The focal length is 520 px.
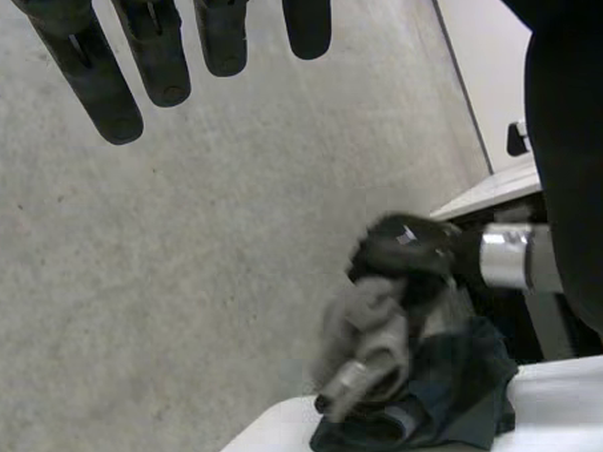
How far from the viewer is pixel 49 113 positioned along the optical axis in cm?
76.1

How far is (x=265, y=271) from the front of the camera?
104.0cm

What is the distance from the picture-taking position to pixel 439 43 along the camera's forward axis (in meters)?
2.533

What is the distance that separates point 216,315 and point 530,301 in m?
1.108

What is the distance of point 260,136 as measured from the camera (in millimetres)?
1155

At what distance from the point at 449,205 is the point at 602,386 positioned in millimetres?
1381

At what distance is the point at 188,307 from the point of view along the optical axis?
33.85 inches

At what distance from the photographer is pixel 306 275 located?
3.764 feet

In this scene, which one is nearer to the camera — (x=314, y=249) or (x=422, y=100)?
(x=314, y=249)

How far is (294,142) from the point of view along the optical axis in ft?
4.122

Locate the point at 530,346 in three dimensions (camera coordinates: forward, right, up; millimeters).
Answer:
(1790, 812, -427)

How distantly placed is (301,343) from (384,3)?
148.2 centimetres

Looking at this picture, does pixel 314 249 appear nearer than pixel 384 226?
No

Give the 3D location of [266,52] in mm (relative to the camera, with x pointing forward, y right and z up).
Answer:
(1271, -80, 412)

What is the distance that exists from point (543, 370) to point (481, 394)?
0.494ft

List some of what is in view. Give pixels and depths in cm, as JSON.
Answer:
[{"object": "dark garment", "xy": [438, 406], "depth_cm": 55.7}, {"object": "grey towel", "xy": [356, 333], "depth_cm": 56.1}]

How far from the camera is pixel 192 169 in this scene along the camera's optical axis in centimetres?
95.8
